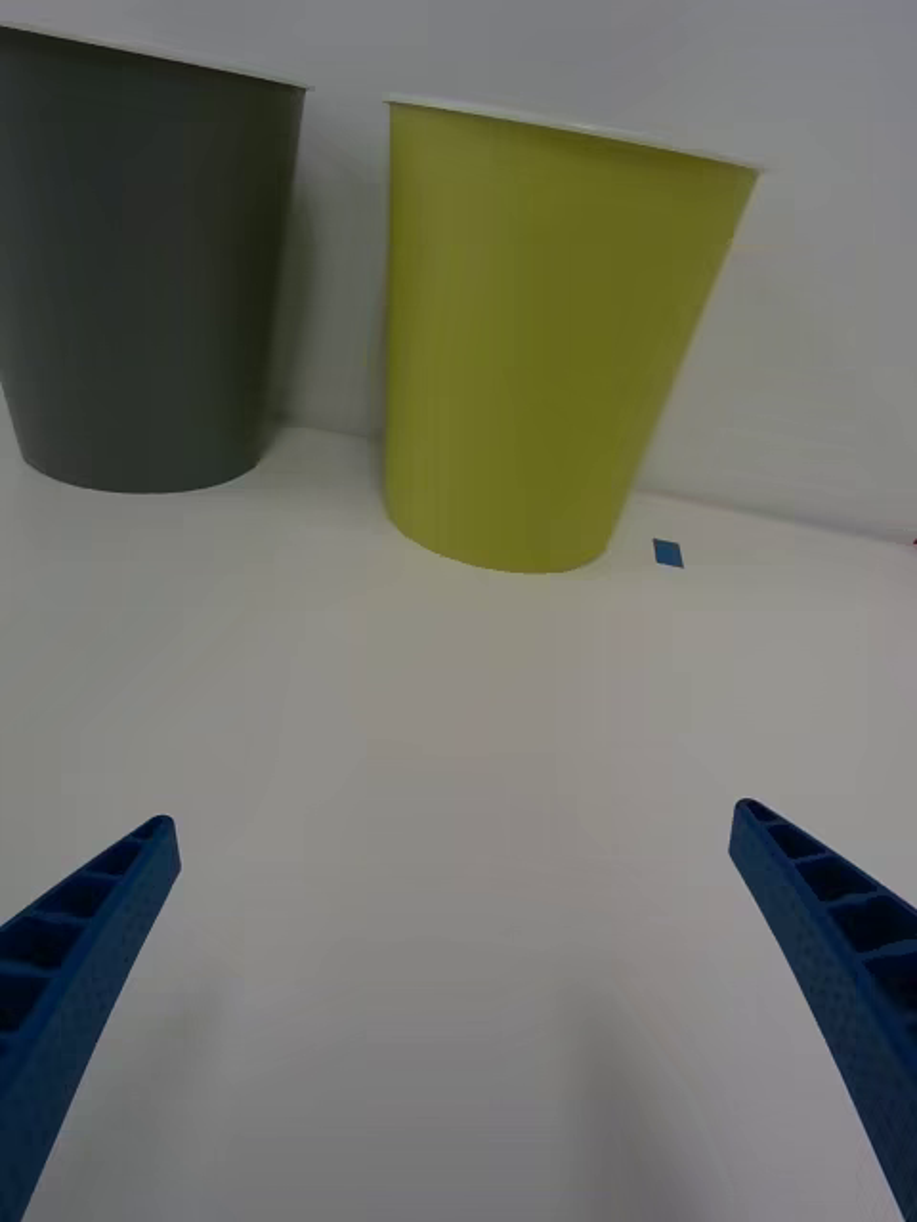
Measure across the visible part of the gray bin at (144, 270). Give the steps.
Actual size: about 22.9 cm
Edges: (105, 489), (153, 58)
Size in pixels = sqrt((153 - 105)^2 + (489 - 58)^2) = 434 px
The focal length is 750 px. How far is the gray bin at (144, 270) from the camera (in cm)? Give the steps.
Distance = focal length * actual size / size in pixels = 750 * 22.9 / 434 = 39.6 cm
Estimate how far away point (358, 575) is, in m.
0.43
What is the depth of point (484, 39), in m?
0.46
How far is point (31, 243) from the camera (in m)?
0.38
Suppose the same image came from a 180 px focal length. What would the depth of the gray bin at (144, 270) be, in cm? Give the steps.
Distance = focal length * actual size / size in pixels = 180 * 22.9 / 434 = 9.5 cm
